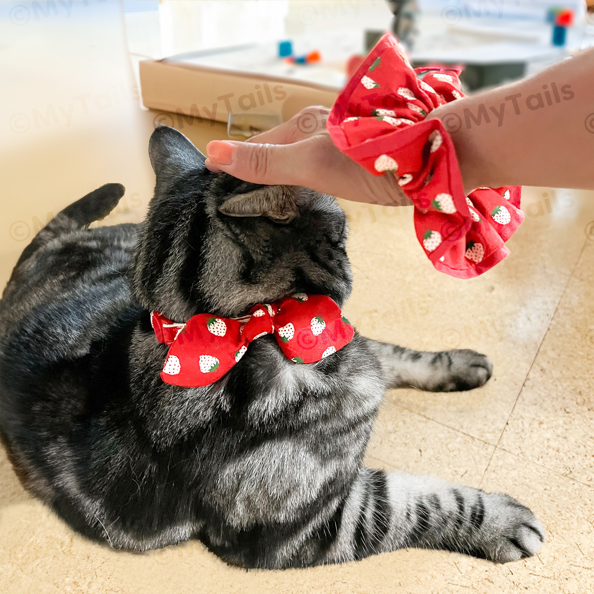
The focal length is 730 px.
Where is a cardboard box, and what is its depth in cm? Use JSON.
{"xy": [228, 89], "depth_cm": 90.8}
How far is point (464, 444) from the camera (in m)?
0.594
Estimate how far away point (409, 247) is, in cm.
78.2
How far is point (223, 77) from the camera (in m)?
0.905
